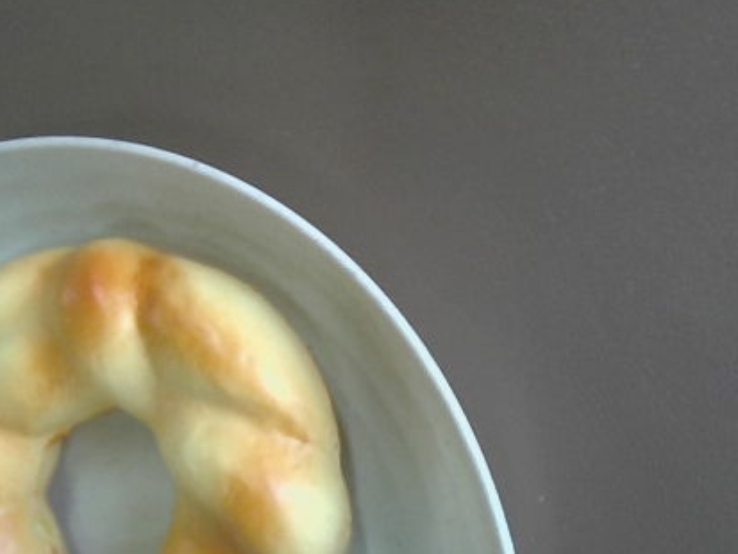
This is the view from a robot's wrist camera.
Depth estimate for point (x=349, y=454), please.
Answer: About 18.0 cm
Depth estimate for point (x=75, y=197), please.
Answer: About 19.0 cm
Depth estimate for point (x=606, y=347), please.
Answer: About 16.3 cm
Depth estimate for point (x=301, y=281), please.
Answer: About 17.7 cm
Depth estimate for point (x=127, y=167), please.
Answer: About 18.1 cm
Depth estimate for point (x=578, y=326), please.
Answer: About 16.5 cm
